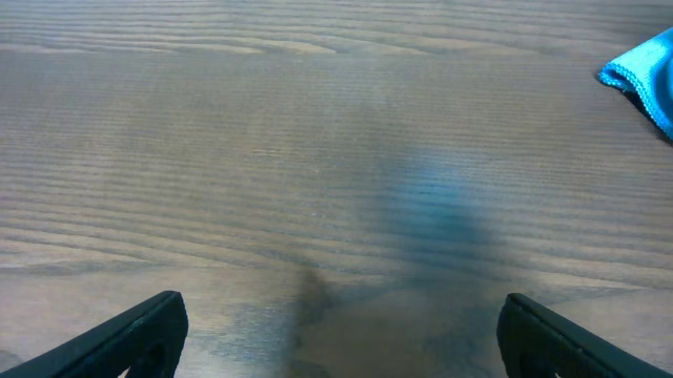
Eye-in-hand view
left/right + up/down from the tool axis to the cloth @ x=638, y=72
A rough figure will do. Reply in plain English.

Just 20 cm to the right and 4 cm up.

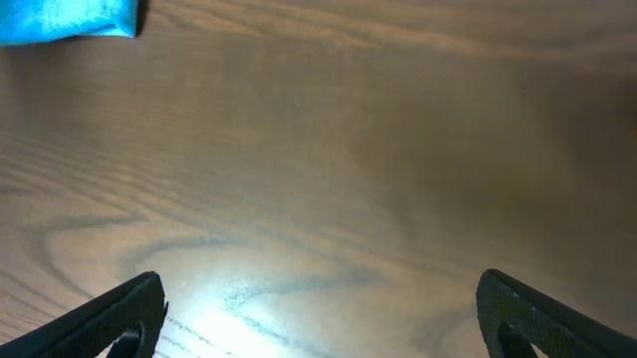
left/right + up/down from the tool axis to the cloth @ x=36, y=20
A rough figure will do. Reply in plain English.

Just 26 cm to the left and 8 cm up.

